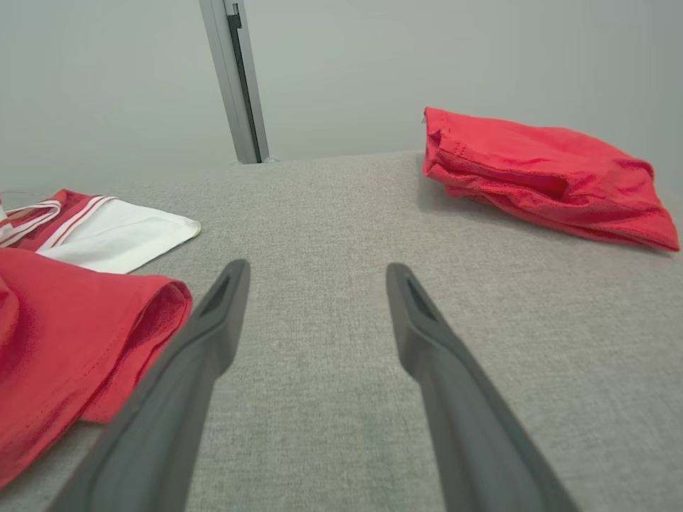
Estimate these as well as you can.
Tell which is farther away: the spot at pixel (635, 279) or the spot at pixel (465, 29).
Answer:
The spot at pixel (465, 29)
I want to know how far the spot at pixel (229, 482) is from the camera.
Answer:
0.133 m
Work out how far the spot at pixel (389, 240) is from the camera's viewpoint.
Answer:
0.242 m
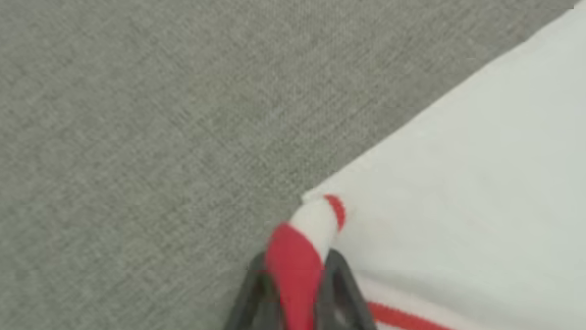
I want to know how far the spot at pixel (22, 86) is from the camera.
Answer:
0.120 m
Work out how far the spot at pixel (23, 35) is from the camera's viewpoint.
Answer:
0.130 m
